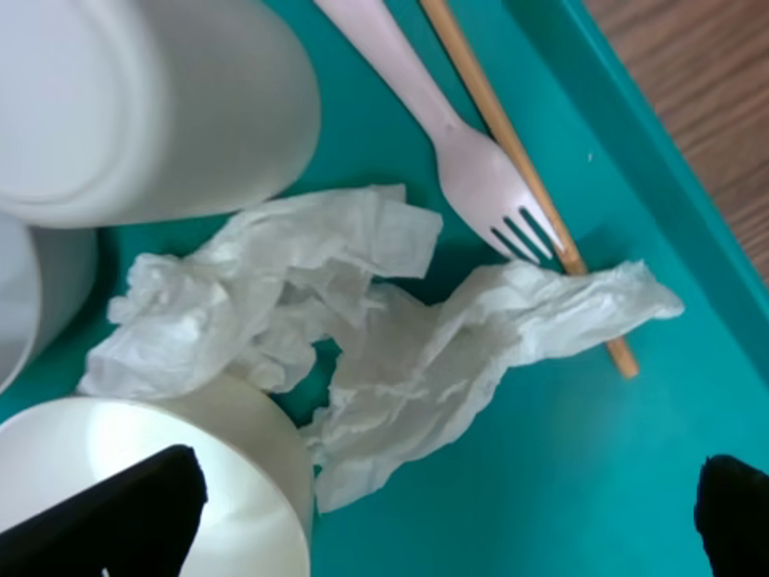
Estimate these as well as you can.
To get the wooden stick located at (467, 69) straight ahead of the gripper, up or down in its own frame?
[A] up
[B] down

[A] up

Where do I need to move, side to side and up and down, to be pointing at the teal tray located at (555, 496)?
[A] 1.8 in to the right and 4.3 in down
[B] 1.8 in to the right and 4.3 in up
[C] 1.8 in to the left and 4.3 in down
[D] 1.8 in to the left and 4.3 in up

[A] 1.8 in to the right and 4.3 in down

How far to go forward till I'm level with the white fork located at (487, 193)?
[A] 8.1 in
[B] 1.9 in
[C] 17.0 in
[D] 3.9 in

[D] 3.9 in

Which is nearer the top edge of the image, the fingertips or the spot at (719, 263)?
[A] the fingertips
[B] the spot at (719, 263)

[B] the spot at (719, 263)

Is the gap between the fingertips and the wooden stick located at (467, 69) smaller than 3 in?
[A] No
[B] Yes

[A] No

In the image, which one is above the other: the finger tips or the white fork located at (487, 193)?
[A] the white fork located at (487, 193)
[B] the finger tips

[A] the white fork located at (487, 193)

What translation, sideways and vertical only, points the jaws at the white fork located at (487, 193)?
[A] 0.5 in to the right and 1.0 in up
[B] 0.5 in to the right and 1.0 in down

[A] 0.5 in to the right and 1.0 in up

